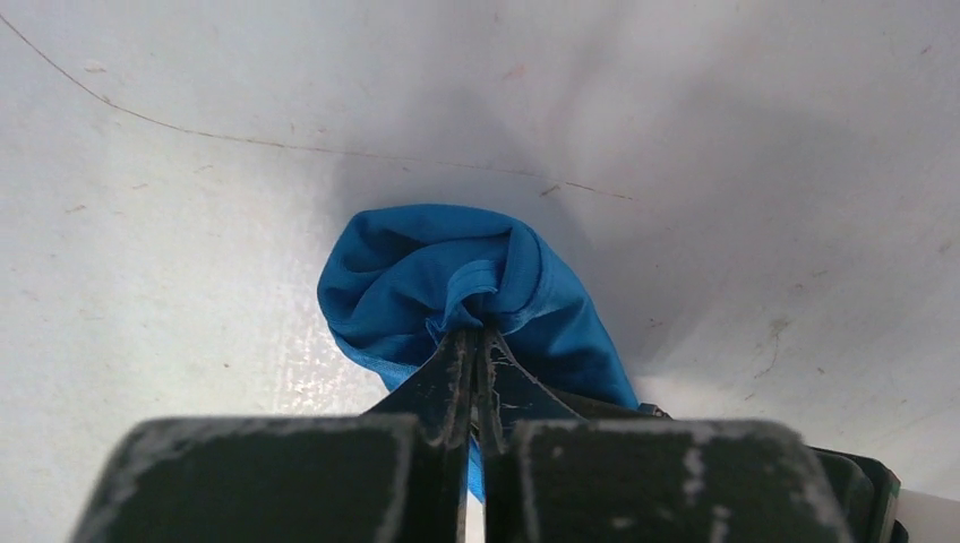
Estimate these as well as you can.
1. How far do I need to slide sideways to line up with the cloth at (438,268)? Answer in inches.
0.4 left
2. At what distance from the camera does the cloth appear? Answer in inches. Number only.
5.3
